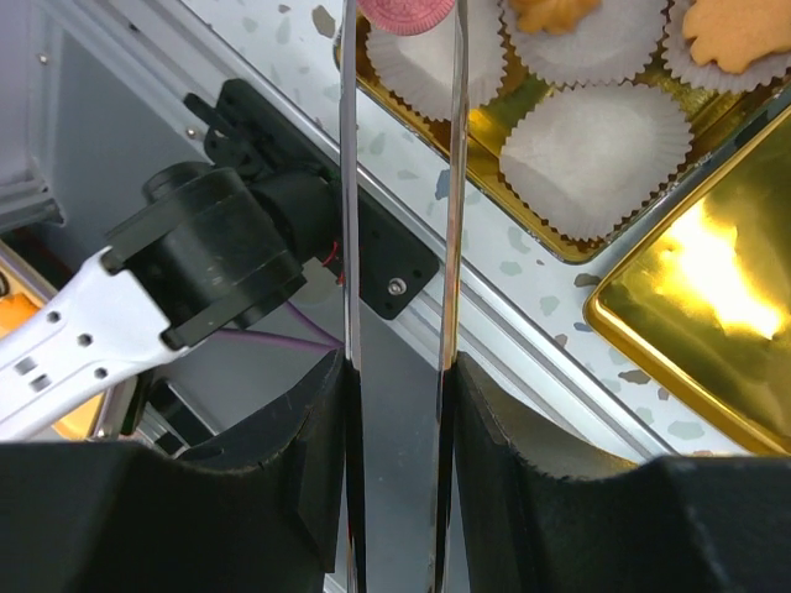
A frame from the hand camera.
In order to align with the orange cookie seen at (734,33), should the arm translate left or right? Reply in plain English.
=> Easy: right.
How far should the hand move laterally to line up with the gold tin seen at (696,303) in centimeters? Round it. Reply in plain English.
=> Estimate: 17 cm to the right.
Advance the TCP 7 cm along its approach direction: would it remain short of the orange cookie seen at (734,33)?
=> yes
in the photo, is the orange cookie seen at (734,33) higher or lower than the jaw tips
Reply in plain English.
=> In the photo, the orange cookie seen at (734,33) appears higher than the jaw tips.
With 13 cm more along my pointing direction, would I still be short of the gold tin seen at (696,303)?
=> no
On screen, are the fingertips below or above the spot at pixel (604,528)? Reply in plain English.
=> The fingertips appear above the spot at pixel (604,528) in the image.
